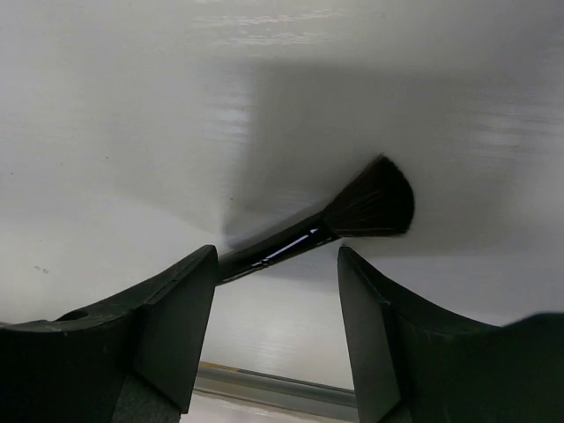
L/R offset to the black brush at 370,207 from the tips?
Options: left by 3.5 cm | right by 3.5 cm
Answer: right by 3.5 cm
For this image, determine the depth of the black brush at 370,207.
Options: 6.8 cm | 12.6 cm | 3.7 cm | 23.1 cm
Answer: 12.6 cm
